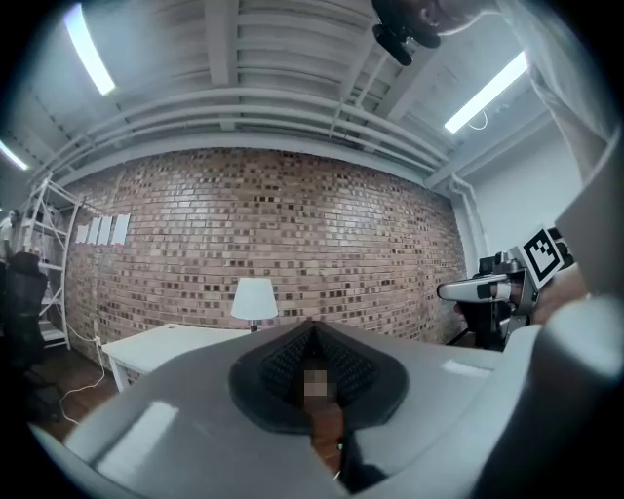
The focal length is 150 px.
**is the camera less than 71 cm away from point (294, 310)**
No

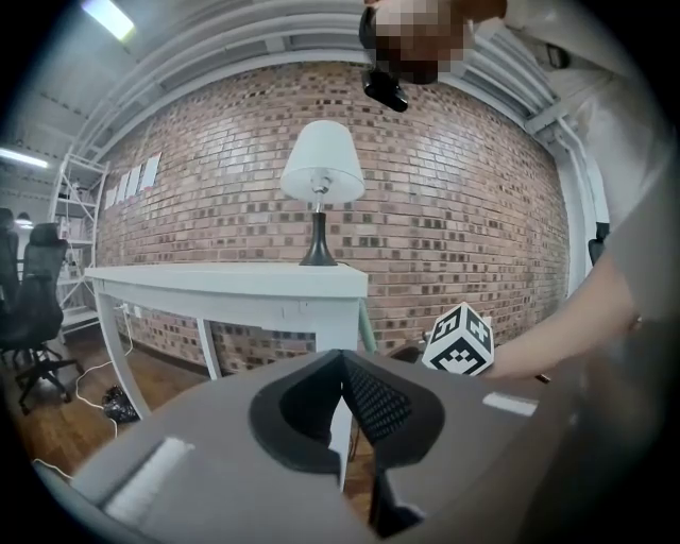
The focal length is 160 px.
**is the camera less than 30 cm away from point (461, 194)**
No

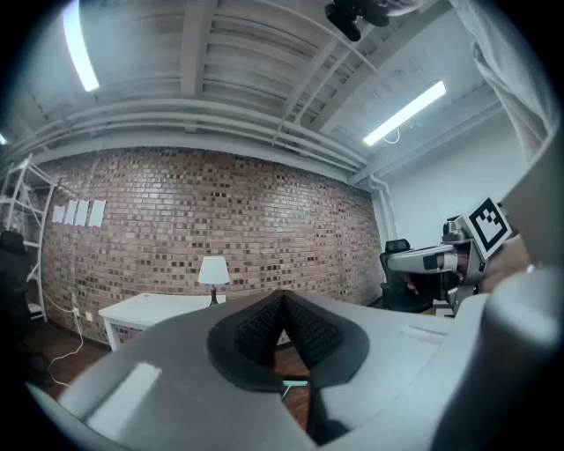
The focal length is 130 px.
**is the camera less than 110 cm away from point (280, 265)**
No

